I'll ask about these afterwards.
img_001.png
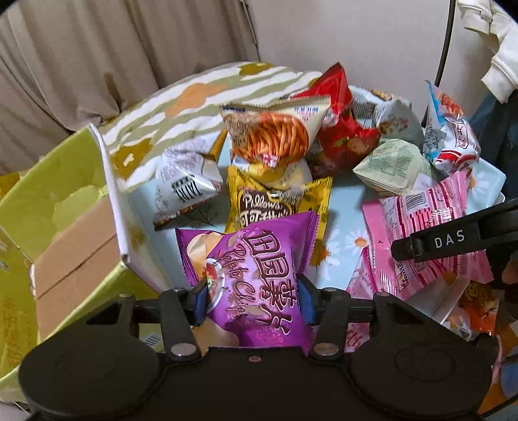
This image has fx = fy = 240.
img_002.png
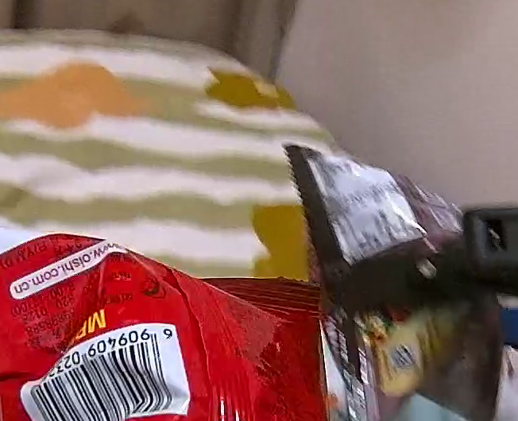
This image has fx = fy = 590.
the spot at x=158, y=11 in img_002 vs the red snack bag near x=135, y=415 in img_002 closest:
The red snack bag near x=135, y=415 in img_002.
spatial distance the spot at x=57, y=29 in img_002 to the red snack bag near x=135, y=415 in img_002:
1.359 metres.
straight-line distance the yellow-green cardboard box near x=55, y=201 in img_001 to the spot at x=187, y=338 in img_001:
0.374 metres.
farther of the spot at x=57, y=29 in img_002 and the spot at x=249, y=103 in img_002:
The spot at x=57, y=29 in img_002.
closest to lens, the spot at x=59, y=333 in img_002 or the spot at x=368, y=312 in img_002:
The spot at x=59, y=333 in img_002.
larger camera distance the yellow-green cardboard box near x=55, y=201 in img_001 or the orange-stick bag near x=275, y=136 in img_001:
The yellow-green cardboard box.
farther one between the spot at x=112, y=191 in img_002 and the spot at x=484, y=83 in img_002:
The spot at x=484, y=83 in img_002.
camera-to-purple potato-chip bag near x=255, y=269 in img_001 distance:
0.135 metres.
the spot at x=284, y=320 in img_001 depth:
0.123 metres.
